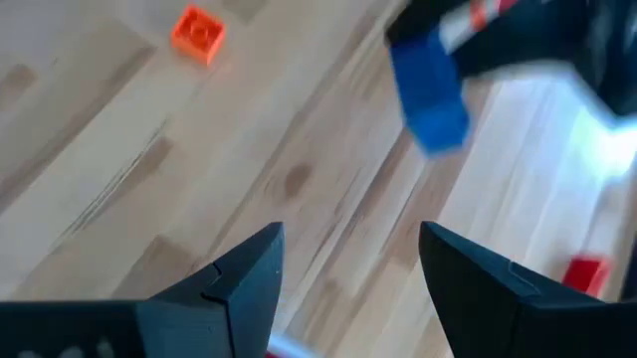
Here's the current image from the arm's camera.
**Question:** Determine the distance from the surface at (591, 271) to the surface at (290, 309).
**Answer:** Around 39.1 cm, point to point.

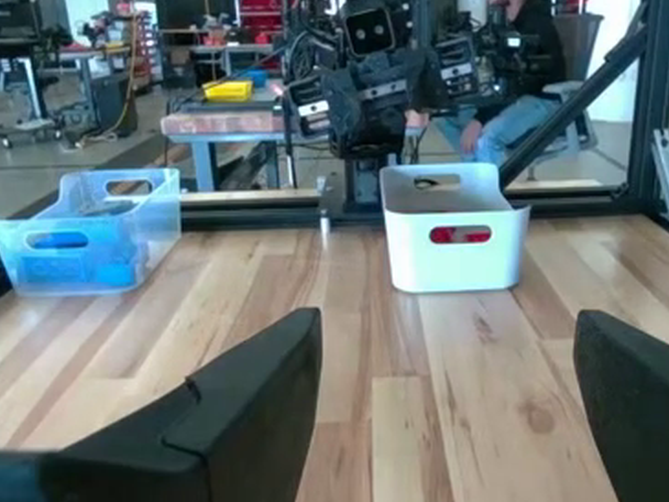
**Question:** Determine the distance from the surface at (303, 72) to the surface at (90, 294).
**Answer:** Around 29.7 cm, point to point.

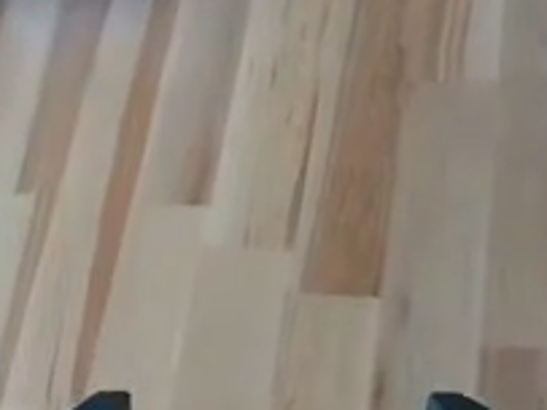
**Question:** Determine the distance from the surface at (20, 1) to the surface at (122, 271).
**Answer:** Around 20.9 cm, point to point.

